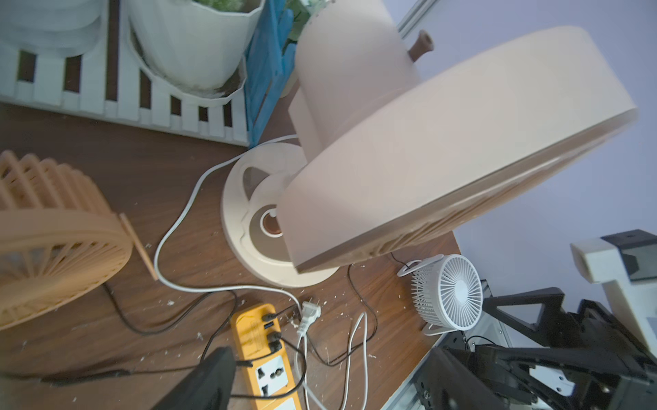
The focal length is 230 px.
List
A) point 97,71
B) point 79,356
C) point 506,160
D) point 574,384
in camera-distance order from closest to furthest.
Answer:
point 506,160
point 574,384
point 79,356
point 97,71

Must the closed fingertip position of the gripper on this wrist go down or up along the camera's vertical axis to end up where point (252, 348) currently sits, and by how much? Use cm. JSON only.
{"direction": "down", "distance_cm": 9.5}

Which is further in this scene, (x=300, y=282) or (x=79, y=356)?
(x=300, y=282)

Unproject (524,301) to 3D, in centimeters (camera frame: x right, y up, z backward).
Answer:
(23.6, -9.2, -27.6)

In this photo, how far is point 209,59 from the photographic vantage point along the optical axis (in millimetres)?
253

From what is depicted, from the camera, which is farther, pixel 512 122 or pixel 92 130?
pixel 92 130

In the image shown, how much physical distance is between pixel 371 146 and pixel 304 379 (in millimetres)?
324

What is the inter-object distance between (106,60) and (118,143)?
9.0 cm

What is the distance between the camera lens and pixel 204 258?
0.963ft

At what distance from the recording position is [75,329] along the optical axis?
0.730 ft

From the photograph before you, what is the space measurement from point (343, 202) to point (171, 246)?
26.3 centimetres

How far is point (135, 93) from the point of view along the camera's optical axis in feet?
0.892

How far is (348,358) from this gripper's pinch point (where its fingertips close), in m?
0.318

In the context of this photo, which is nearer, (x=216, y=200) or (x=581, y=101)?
(x=581, y=101)

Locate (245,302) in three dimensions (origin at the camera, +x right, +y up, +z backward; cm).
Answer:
(-11.1, -10.5, -30.9)

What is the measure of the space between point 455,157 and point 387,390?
0.419 meters

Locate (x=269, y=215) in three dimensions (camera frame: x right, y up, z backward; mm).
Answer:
(-85, 5, -335)

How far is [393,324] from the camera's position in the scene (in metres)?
0.423

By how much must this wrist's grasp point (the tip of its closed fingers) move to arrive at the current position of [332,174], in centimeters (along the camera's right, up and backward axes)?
(0.2, 6.9, -1.0)

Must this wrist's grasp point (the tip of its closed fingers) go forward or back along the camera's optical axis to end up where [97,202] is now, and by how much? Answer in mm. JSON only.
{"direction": "forward", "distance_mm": 78}

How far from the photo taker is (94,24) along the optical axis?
0.242 meters

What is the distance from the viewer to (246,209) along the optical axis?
1.034 feet

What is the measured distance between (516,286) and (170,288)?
72.3 centimetres

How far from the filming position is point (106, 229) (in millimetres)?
165

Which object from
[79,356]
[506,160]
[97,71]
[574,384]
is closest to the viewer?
[506,160]

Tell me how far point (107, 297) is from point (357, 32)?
0.333 meters

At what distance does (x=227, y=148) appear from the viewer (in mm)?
334
